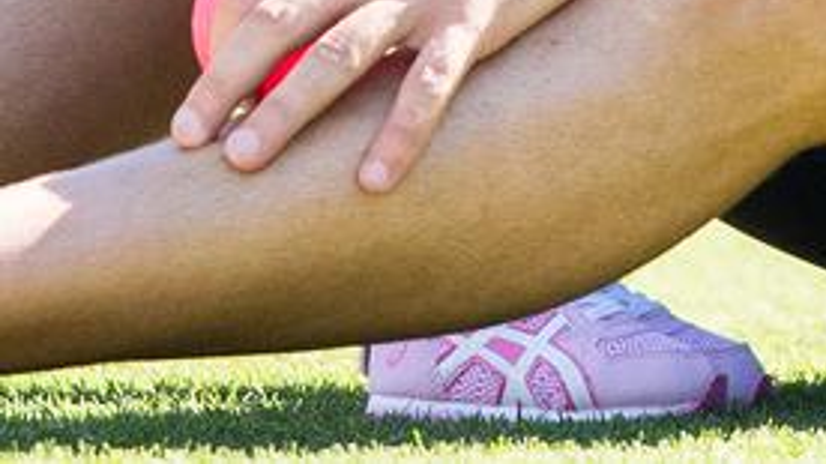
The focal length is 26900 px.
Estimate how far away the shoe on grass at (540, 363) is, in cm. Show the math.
Edges: (362, 373), (758, 358)
Real size ≈ 14.4 cm
Apparent size = √((758 - 362)² + (373 - 358)²) = 396 px
Distance = focal length · real size / apparent size = 26900 · 14.4 / 396 = 978.2 cm
